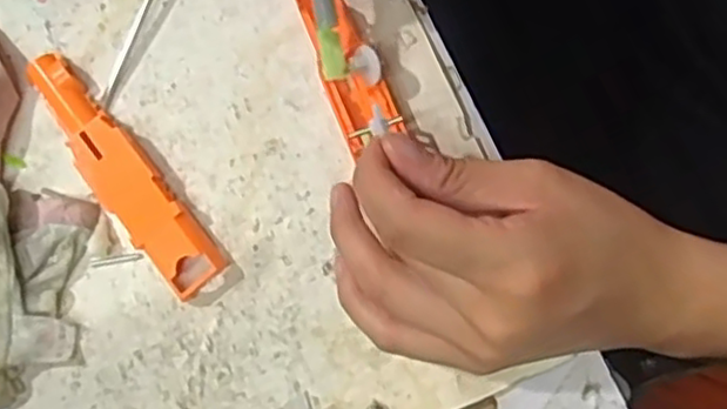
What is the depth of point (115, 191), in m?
0.308
